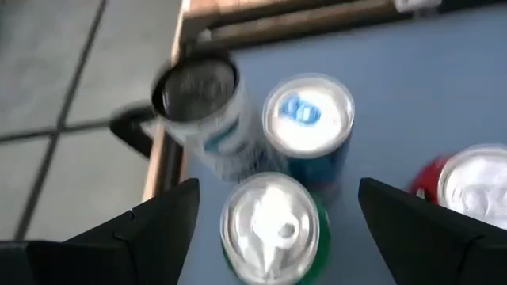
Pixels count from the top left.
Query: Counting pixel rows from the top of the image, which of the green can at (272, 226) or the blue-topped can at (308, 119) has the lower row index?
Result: The blue-topped can.
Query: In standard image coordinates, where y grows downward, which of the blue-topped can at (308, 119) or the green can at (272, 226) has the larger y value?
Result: The green can.
